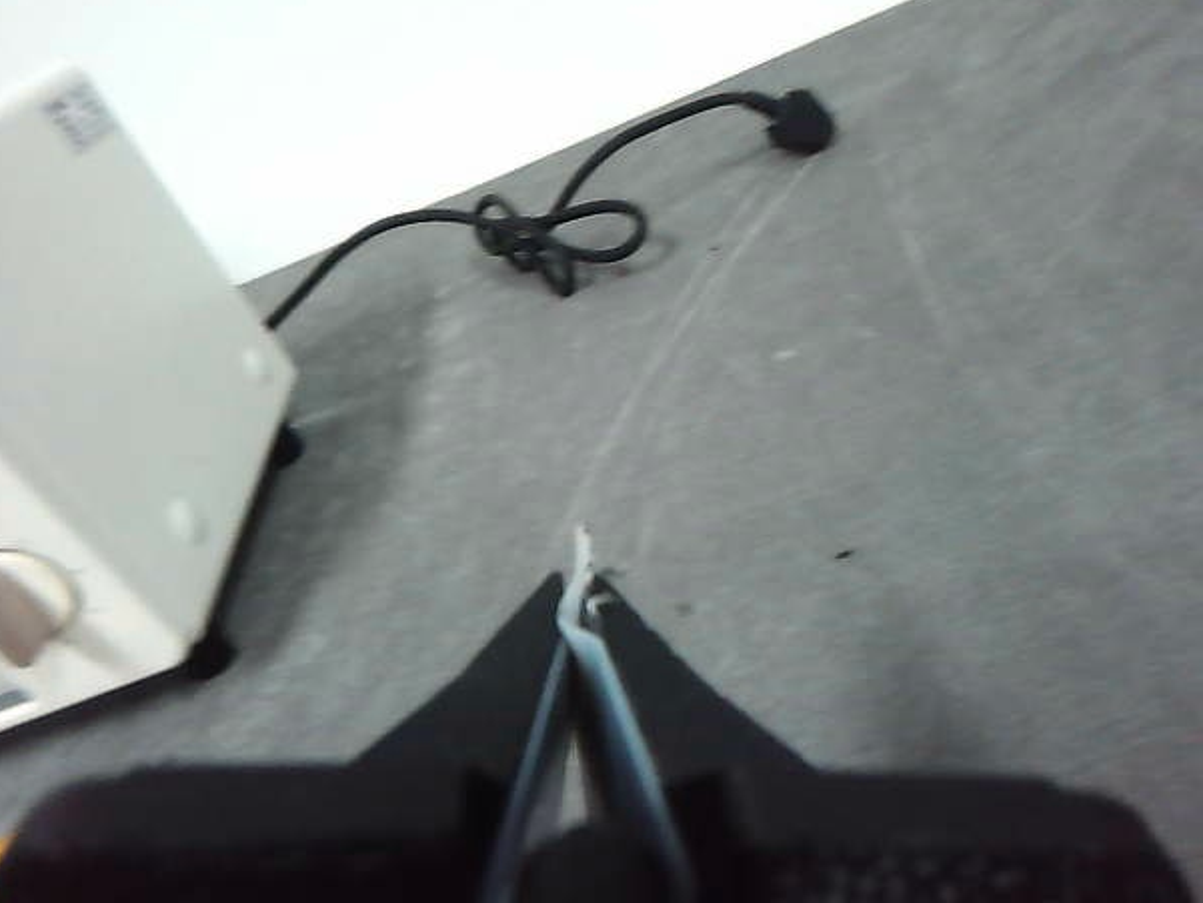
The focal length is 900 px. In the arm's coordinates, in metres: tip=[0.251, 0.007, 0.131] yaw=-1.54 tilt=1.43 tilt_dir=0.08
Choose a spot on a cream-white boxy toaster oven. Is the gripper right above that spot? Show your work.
Cream-white boxy toaster oven: at (111, 387)
Spot straight below the gripper: below the image
Offset right in the image ≈ -0.179 m
Offset up in the image ≈ 0.185 m
Image right, in the arm's axes = (cos(yaw), sin(yaw)) = (cos(-1.54), sin(-1.54)) = (0.031, -1.000)
Image up, in the arm's axes = (-sin(yaw), cos(yaw)) = (1.000, 0.031)
Move = offset right × image right + offset up × image up = -0.179 × (0.031, -1.000) + 0.185 × (1.000, 0.031) = (0.179, 0.185) m
Target = tip + move = (0.251, 0.007) + (0.179, 0.185) = (0.430, 0.192) m
Length of the move = √(0.179² + 0.185²) = 0.257 m
Lined up (within 0.02 m)? 0.257 ≥ 0.02, so no
